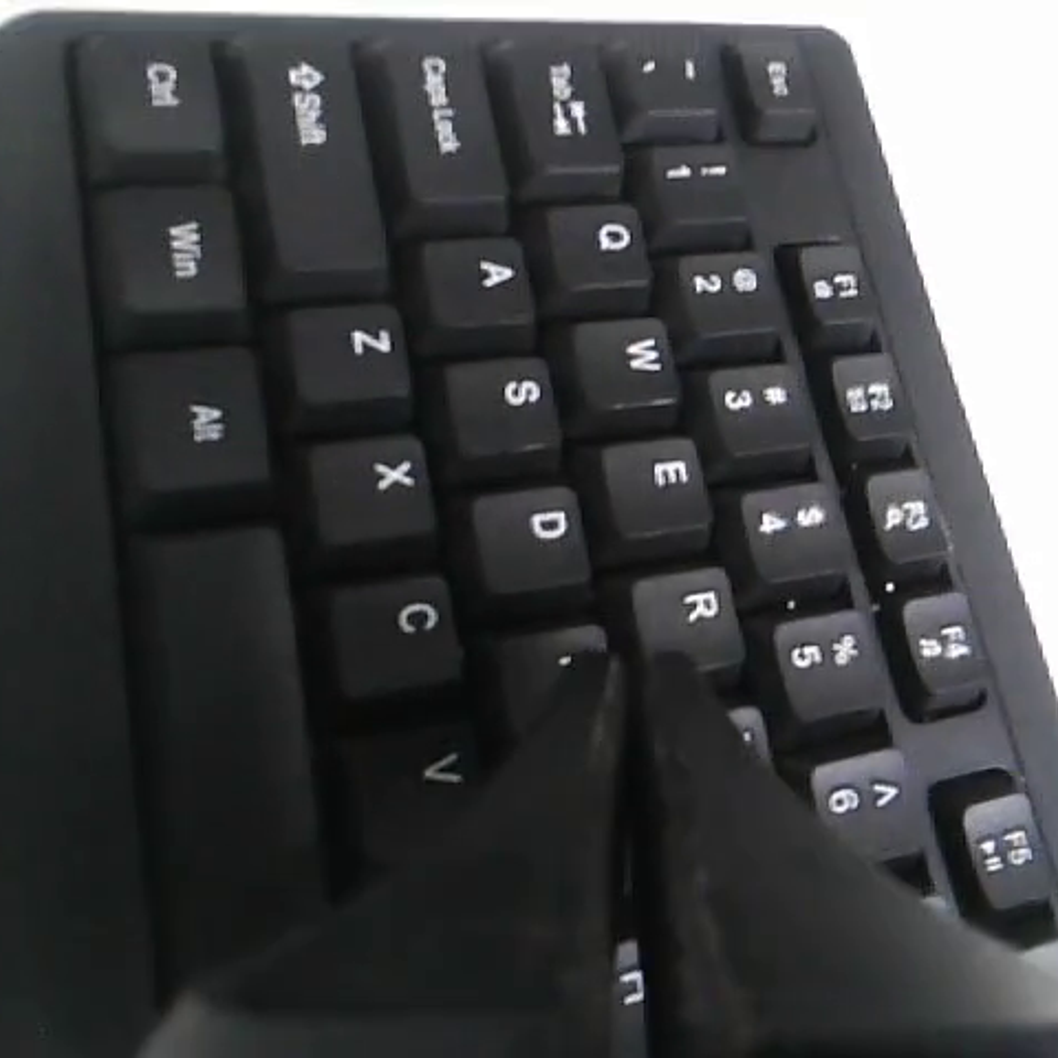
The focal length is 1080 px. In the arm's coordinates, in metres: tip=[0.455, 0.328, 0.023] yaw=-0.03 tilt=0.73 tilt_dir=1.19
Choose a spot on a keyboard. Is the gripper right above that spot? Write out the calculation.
Keyboard: pixel (402, 364)
Spot straight below the gripper: (583, 795)
Error right in the picture ≈ -0.027 m
Error up in the picture ≈ 0.055 m
Picture right, in the arm's axes = (cos(yaw), sin(yaw)) = (cos(-0.03), sin(-0.03)) = (1.000, -0.030)
Picture up, in the arm's axes = (-sin(yaw), cos(yaw)) = (0.030, 1.000)
Move = error right × picture right + error up × picture up = -0.027 × (1.000, -0.030) + 0.055 × (0.030, 1.000) = (-0.025, 0.056) m
Target = tip + move = (0.455, 0.328) + (-0.025, 0.056) = (0.430, 0.384) m
Length of the move = √((-0.025)² + 0.056²) = 0.061 m
Lined up (within 0.02 m)? 0.061 ≥ 0.02, so no
